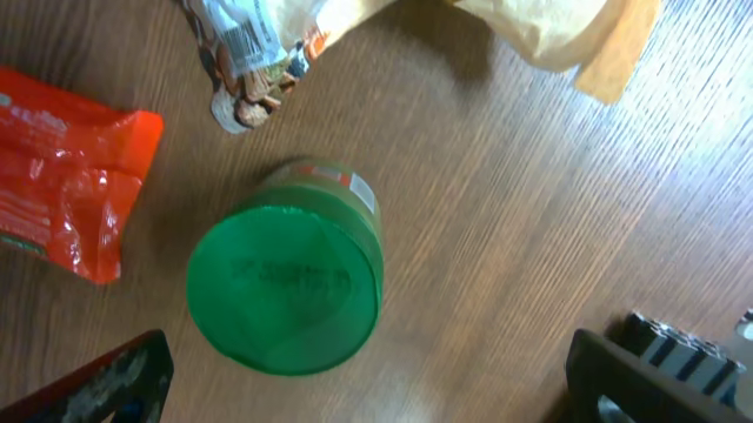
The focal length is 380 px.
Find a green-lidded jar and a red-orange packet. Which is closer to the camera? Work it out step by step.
Green-lidded jar: pixel (286, 266), depth ≈ 12.5 cm
Red-orange packet: pixel (77, 146), depth ≈ 17.1 cm
Depths: 12.5 < 17.1
Closer to the camera: green-lidded jar
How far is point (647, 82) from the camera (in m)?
0.185
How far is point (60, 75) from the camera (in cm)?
18.4
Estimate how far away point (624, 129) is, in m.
0.192
